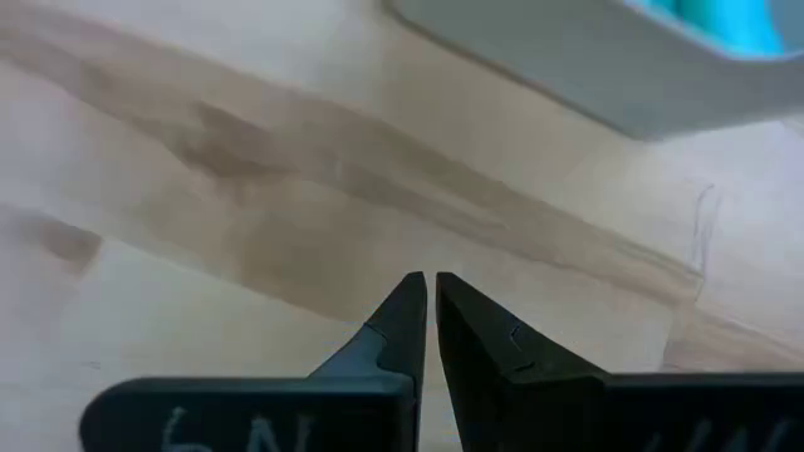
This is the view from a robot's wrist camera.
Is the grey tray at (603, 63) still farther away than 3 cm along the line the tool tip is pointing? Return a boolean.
False
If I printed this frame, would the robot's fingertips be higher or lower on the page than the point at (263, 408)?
In the frame, the robot's fingertips appear higher than the point at (263, 408).
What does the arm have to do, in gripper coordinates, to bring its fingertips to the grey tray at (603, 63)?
The gripper should go 4.1 cm right, 5.7 cm up and 1.5 cm forward.
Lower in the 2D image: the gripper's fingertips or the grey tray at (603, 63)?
The gripper's fingertips are lower in the 2D image.
